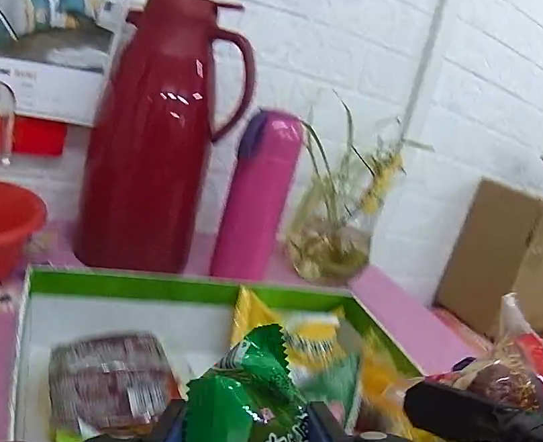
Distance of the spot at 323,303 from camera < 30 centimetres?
nope
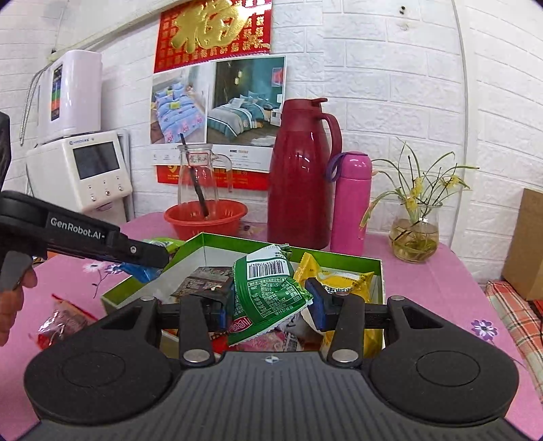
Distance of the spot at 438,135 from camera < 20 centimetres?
nope
